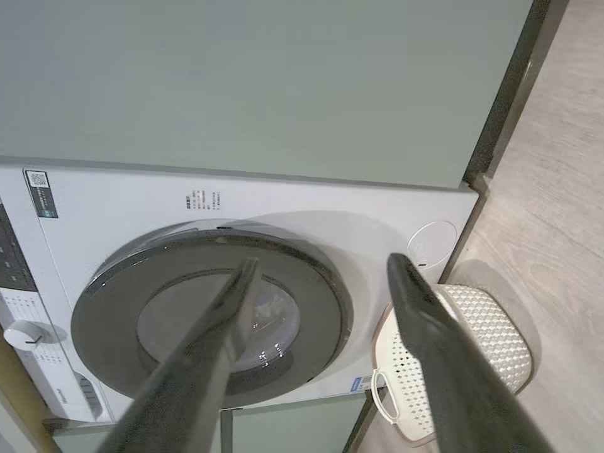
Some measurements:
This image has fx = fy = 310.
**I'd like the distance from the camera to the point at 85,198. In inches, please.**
It's about 16.5 inches away.

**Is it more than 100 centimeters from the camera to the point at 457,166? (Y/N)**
N.

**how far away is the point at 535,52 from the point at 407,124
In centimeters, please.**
They're about 24.3 centimeters apart.

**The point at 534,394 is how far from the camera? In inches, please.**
I'd say 17.2 inches.

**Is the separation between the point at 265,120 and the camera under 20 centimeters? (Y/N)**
N.

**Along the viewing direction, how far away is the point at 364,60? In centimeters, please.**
Close to 38.5 centimeters.

